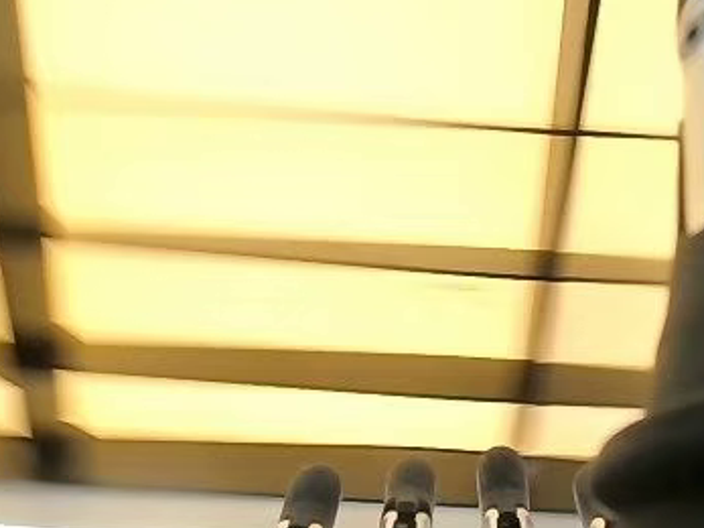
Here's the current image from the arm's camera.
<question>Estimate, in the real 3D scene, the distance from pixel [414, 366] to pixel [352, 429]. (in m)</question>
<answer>That's roughly 0.131 metres.</answer>
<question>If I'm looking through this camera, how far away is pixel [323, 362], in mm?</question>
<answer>The camera is 810 millimetres from pixel [323, 362].</answer>
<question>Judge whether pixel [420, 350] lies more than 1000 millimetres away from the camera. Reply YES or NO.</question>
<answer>NO</answer>
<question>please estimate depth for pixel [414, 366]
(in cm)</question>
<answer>79.2 centimetres.</answer>
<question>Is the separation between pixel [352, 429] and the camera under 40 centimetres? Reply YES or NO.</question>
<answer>NO</answer>
